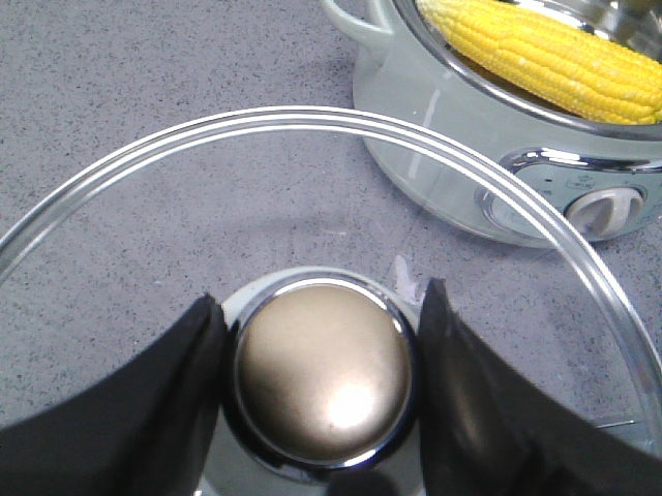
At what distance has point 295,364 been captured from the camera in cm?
10.8

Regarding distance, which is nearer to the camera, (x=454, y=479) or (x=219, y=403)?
(x=454, y=479)

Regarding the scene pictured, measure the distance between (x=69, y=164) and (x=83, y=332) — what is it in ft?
0.43

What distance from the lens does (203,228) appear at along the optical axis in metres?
0.35

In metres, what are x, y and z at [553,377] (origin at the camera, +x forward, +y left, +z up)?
(0.321, -0.139, -0.096)

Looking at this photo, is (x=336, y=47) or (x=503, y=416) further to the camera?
(x=336, y=47)

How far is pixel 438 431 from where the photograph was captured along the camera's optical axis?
0.10 metres

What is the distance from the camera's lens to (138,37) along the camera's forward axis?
0.44m

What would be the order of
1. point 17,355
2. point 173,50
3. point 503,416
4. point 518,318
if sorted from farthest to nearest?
point 173,50 → point 518,318 → point 17,355 → point 503,416

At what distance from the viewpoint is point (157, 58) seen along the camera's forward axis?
1.415 ft

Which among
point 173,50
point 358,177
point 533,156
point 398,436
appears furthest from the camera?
point 173,50

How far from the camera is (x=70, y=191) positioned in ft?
0.54

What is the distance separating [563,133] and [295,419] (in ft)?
0.68

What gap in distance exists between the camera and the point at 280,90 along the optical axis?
424 mm

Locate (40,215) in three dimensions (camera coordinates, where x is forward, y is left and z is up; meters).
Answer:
(0.162, 0.092, 0.003)

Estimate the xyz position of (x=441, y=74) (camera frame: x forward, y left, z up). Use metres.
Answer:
(0.268, -0.057, 0.079)

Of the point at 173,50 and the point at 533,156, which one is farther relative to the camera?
the point at 173,50

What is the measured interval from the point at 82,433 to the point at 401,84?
26.6cm

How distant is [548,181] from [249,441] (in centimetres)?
22.3

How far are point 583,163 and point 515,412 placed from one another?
0.713 ft

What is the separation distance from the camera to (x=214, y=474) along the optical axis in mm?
109

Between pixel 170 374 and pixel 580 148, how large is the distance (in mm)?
236

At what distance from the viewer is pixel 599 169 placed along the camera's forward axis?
26.1 centimetres
